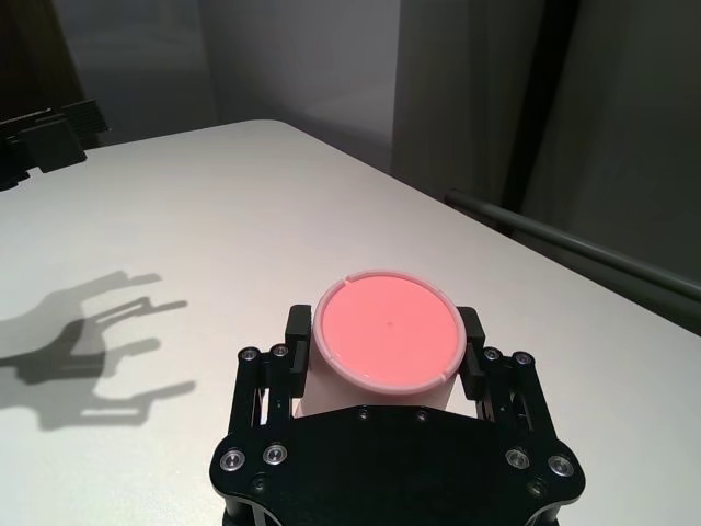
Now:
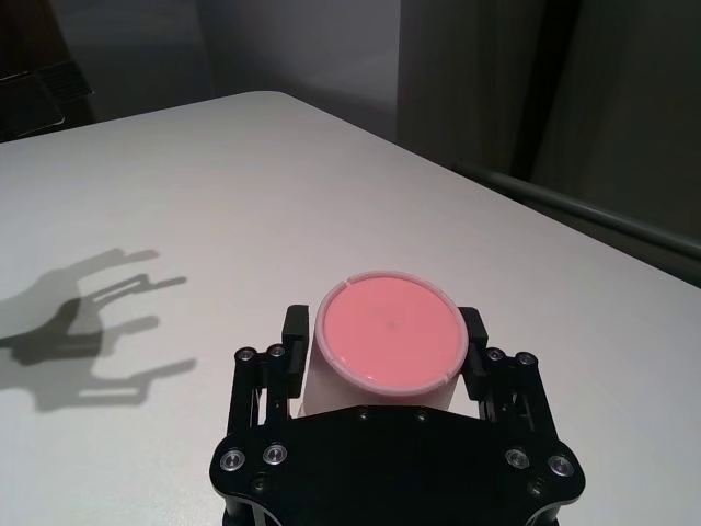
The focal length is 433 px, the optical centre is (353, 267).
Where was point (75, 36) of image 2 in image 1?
[84, 63]
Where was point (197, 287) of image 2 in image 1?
[198, 311]
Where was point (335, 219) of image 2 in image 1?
[332, 248]
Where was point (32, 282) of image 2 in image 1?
[37, 302]
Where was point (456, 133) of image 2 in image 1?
[449, 165]
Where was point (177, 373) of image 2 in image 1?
[177, 394]
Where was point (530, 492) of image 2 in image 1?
on the gripper
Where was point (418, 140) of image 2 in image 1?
[413, 172]
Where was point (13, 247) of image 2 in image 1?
[19, 267]
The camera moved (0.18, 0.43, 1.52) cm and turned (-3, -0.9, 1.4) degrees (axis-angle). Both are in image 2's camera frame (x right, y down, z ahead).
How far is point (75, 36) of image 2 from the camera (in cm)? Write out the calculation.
Same point in image 1: (84, 63)
Lens distortion: small
With the camera's turn undone = (84, 63) rotated by (3, 0.9, -1.4) degrees = (81, 44)
Disparity in y = 44 - 36 = 8 px, too small to triangulate
Depth by eye ~ 73.9 cm
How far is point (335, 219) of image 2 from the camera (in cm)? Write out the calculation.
Same point in image 1: (332, 248)
Lens distortion: small
With the camera's turn undone = (332, 248) rotated by (3, 0.9, -1.4) degrees = (338, 226)
Disparity in y = 226 - 219 = 7 px, too small to triangulate
Depth by eye ~ 38.2 cm
